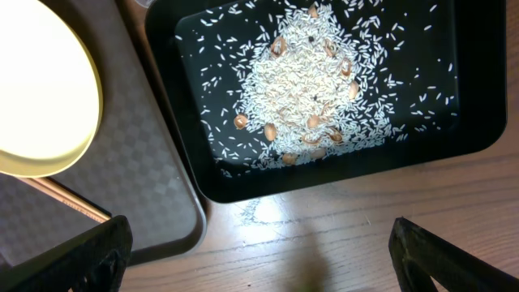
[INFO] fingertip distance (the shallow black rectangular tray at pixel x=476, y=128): 25.2 centimetres.
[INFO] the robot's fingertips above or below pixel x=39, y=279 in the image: Above.
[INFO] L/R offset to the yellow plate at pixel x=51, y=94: Left: 21.7 centimetres.
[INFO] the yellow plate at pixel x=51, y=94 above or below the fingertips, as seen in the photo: Above.
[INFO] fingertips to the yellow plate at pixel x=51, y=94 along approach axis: 19.7 centimetres.
